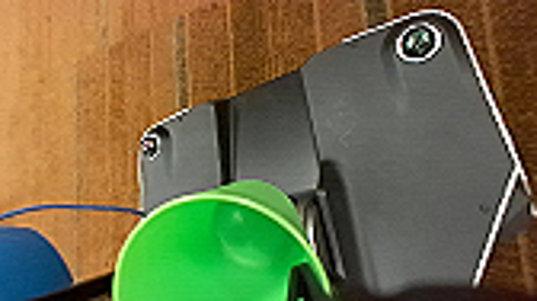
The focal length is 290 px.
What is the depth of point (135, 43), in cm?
110.6
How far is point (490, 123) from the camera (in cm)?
35.1
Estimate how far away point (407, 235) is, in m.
0.38
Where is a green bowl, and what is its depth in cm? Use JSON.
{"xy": [215, 248], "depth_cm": 18.1}
